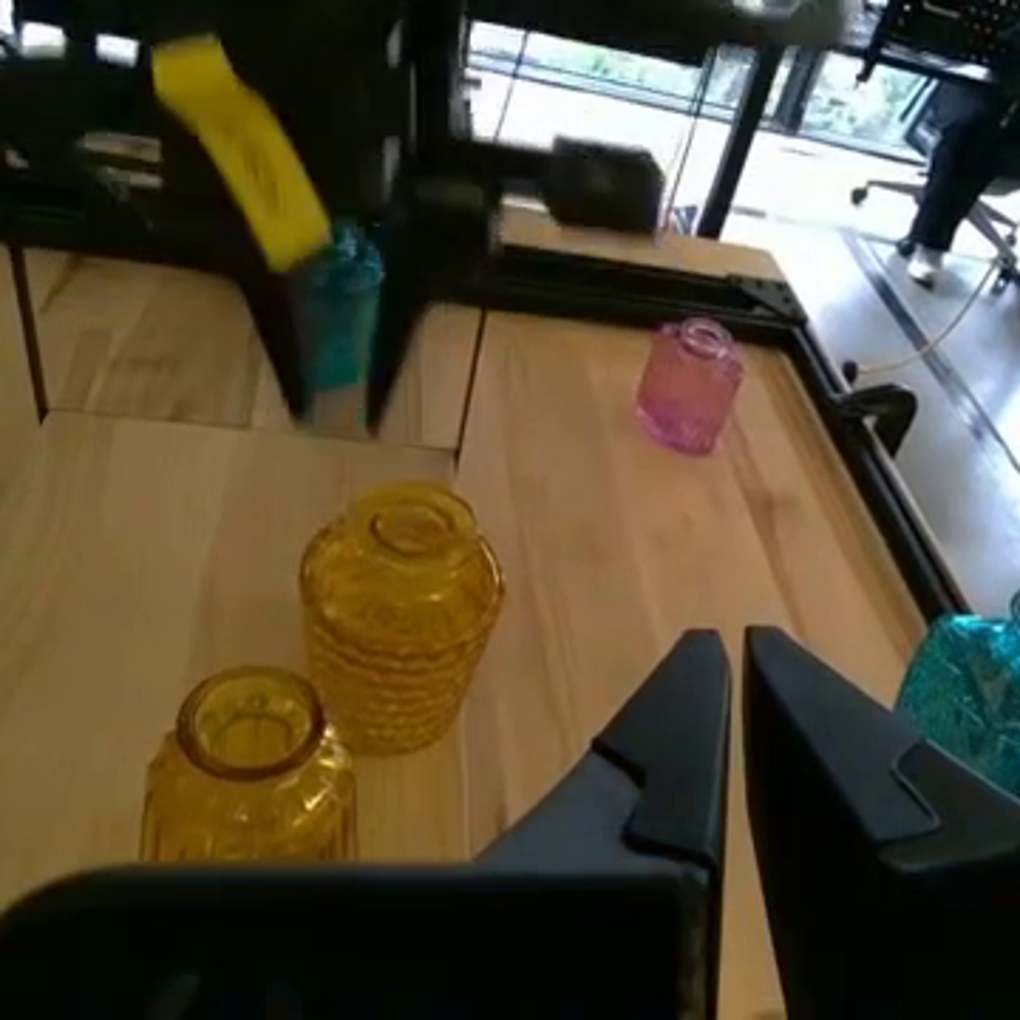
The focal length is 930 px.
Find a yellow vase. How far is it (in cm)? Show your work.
Position in the image: (398, 565)
Opposite edges: (308, 629), (496, 608)
Size in the image = √((496 − 308)² + (629 − 608)²) = 189 px
True size ≈ 6.5 cm
Depth = focal length × true size ÷ size in the image = 930 × 6.5 ÷ 189 = 32.0 cm
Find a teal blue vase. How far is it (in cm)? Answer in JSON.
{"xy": [998, 704], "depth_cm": 41.9}
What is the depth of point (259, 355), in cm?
59.5
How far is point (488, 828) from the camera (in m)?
0.400
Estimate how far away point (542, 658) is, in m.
0.477
